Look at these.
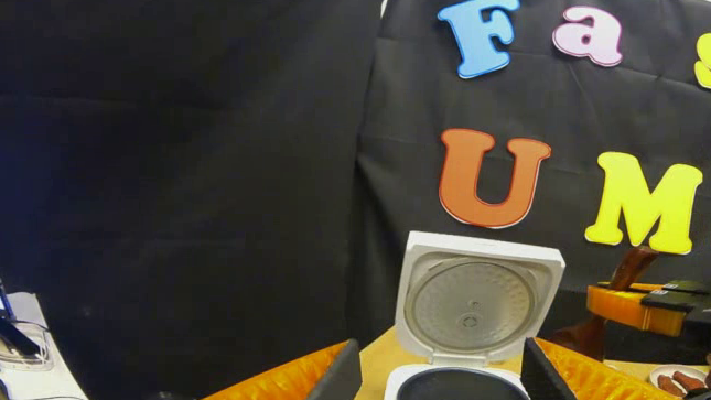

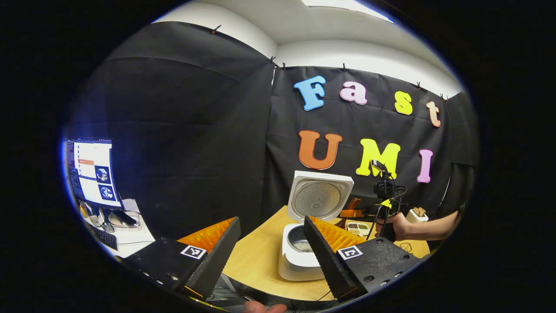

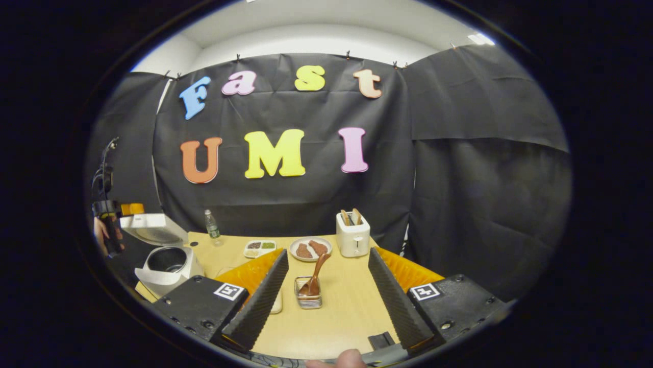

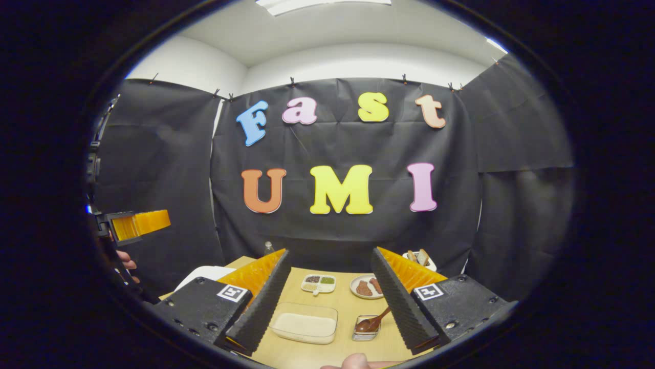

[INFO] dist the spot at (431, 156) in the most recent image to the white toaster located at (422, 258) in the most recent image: 68 cm
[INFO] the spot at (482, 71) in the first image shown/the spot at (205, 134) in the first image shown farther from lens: the spot at (482, 71) in the first image shown
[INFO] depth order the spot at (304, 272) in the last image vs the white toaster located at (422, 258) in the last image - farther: the spot at (304, 272) in the last image
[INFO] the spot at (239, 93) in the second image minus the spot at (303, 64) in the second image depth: -16 cm
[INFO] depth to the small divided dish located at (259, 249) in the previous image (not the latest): 70 cm
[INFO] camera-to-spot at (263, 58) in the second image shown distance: 83 cm
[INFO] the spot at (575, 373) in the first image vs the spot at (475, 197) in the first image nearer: the spot at (575, 373) in the first image
